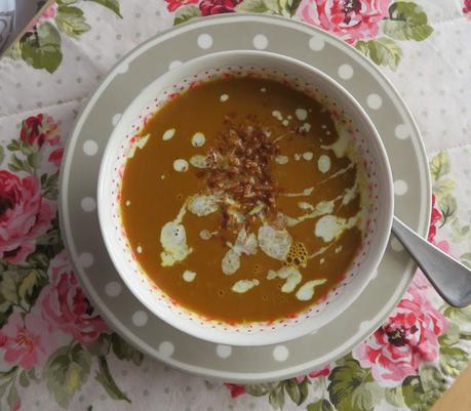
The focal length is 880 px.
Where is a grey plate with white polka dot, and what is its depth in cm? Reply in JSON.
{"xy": [101, 131], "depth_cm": 47.2}
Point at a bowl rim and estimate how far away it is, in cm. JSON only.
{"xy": [236, 336], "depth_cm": 44.9}
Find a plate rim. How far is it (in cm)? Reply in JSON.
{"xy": [114, 318], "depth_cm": 47.0}
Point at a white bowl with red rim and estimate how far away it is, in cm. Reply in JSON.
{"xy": [297, 81], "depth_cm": 46.4}
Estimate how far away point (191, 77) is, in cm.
45.9
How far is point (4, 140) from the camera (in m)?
0.497
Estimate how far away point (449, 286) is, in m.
0.482
